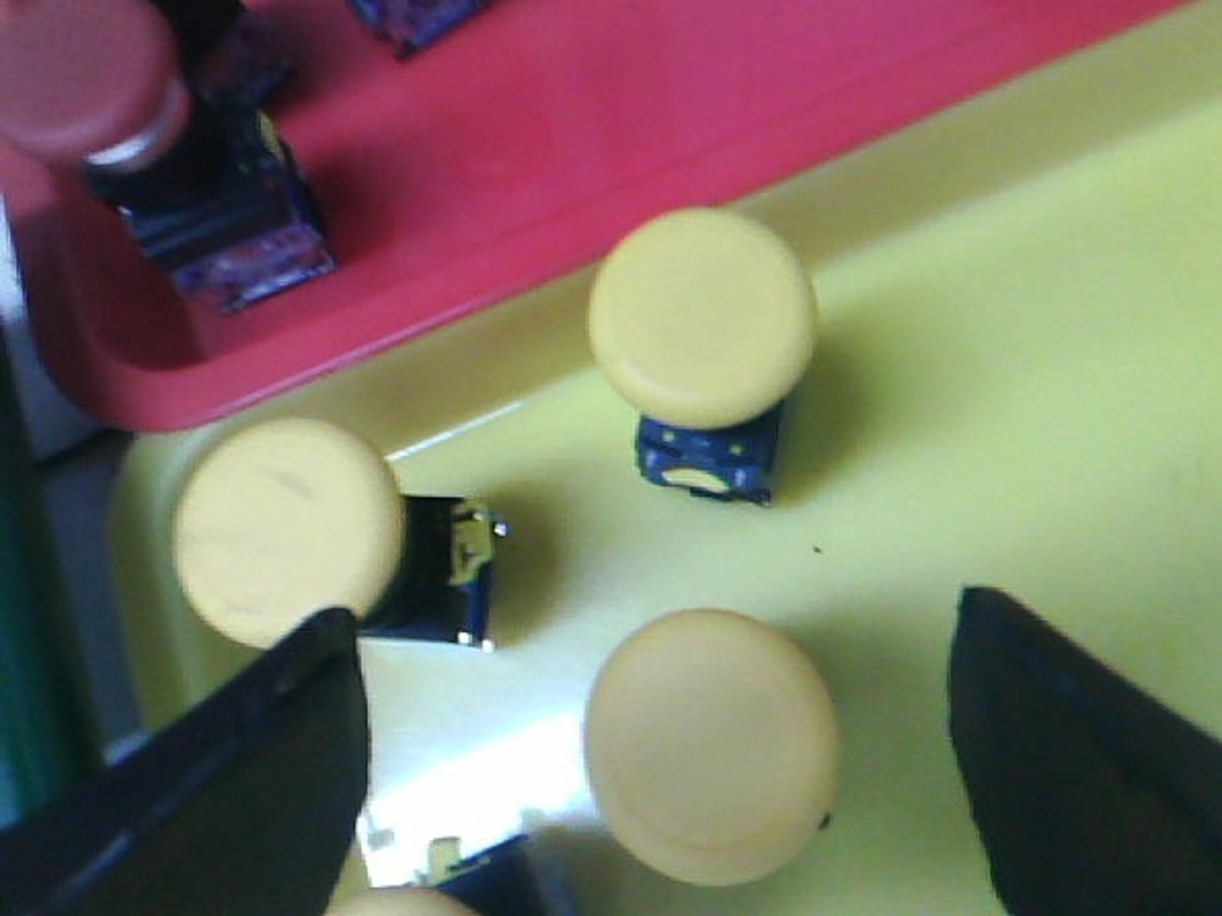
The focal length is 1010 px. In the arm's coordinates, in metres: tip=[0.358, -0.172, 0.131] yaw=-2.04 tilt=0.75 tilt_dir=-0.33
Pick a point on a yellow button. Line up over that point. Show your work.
Yellow button: pixel (709, 746)
Spot straight below the gripper: (709, 705)
Error right in the image ≈ 0.000 m
Error up in the image ≈ -0.006 m
Image right, in the arm's axes = (cos(yaw), sin(yaw)) = (cos(-2.04), sin(-2.04)) = (-0.452, -0.892)
Image up, in the arm's axes = (-sin(yaw), cos(yaw)) = (0.892, -0.452)
Move = error right × image right + error up × image up = 0.000 × (-0.452, -0.892) + (-0.006) × (0.892, -0.452) = (-0.005, 0.003) m
New position = tip + move = (0.358, -0.172) + (-0.005, 0.003) = (0.353, -0.169) m
Distance to move = √((-0.005)² + 0.003²) = 0.006 m
Lined up before the move (within 0.02 m)? 0.006 < 0.02, so yes
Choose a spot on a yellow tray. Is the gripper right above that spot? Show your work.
Yellow tray: pixel (1110, 341)
Spot straight below the gripper: (709, 705)
Error right in the image ≈ 0.089 m
Error up in the image ≈ 0.085 m
Image right, in the arm's axes = (cos(yaw), sin(yaw)) = (cos(-2.04), sin(-2.04)) = (-0.452, -0.892)
Image up, in the arm's axes = (-sin(yaw), cos(yaw)) = (0.892, -0.452)
Move = error right × image right + error up × image up = 0.089 × (-0.452, -0.892) + 0.085 × (0.892, -0.452) = (0.036, -0.118) m
New position = tip + move = (0.358, -0.172) + (0.036, -0.118) = (0.394, -0.290) m
Distance to move = √(0.036² + (-0.118)²) = 0.123 m
Lined up (within 0.02 m)? 0.123 ≥ 0.02, so no
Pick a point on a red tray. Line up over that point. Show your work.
Red tray: pixel (678, 74)
Spot straight below the gripper: (709, 705)
Error right in the image ≈ -0.007 m
Error up in the image ≈ 0.167 m
Image right, in the arm's axes = (cos(yaw), sin(yaw)) = (cos(-2.04), sin(-2.04)) = (-0.452, -0.892)
Image up, in the arm's axes = (-sin(yaw), cos(yaw)) = (0.892, -0.452)
Move = error right × image right + error up × image up = -0.007 × (-0.452, -0.892) + 0.167 × (0.892, -0.452) = (0.152, -0.069) m
New position = tip + move = (0.358, -0.172) + (0.152, -0.069) = (0.510, -0.241) m
Distance to move = √(0.152² + (-0.069)²) = 0.167 m
Lined up before the move (within 0.02 m)? 0.167 ≥ 0.02, so no
